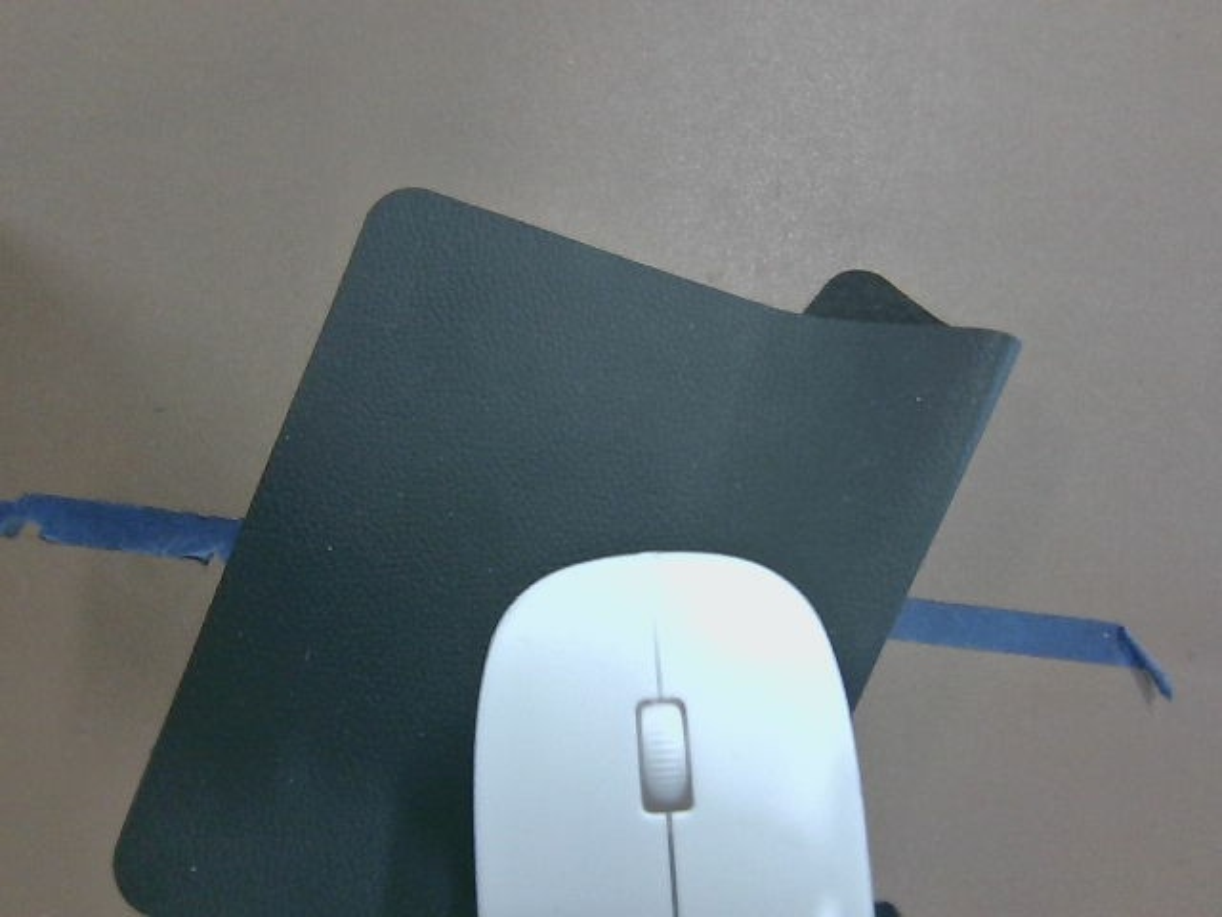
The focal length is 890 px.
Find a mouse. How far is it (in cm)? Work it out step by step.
Location: (669, 772)
Endpoints: (476, 734), (852, 734)
Apparent span = 852 - 476 = 376 px
Actual span ~ 6.3 cm
Distance from the camera = focal length * actual span / apparent span = 890 * 6.3 / 376 = 14.9 cm
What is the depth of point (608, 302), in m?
0.20
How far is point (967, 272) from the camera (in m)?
0.21
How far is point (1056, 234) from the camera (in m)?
0.21
